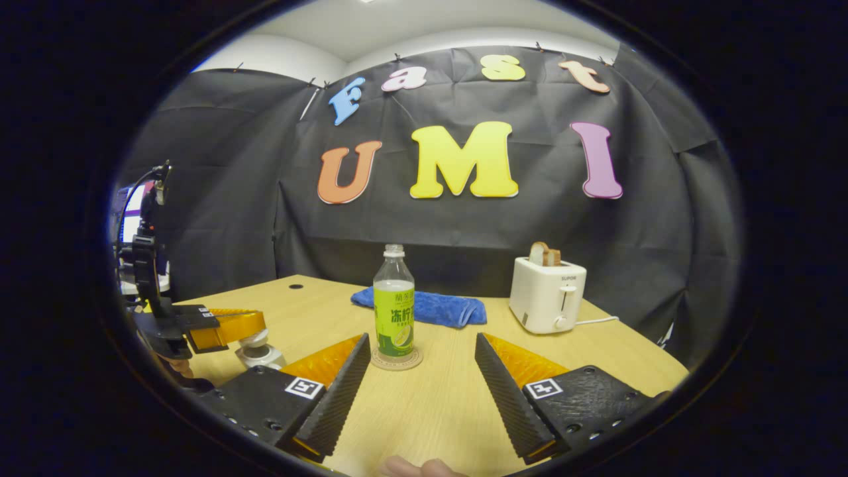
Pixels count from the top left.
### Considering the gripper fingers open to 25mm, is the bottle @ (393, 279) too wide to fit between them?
yes

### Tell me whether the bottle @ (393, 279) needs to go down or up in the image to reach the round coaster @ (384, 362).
down

